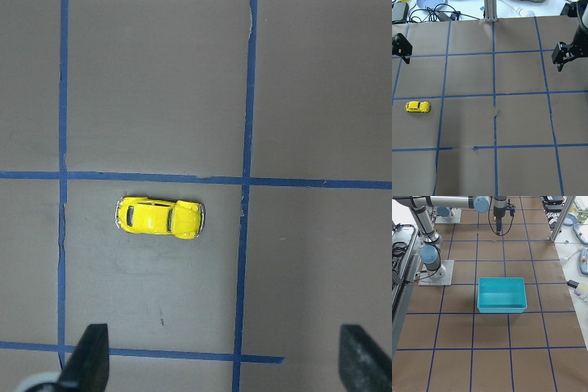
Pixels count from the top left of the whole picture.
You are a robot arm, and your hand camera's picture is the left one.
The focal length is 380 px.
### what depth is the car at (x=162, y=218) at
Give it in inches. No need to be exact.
Approximately 18 in.

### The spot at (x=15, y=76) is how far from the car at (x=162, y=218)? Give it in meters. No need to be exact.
Approximately 0.27 m.

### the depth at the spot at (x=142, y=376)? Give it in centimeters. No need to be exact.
Approximately 52 cm.

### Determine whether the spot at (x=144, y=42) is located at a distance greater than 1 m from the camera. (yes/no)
No.

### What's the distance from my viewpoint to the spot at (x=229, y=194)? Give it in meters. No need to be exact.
Approximately 0.50 m.

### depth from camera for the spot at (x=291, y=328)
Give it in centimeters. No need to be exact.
Approximately 51 cm.

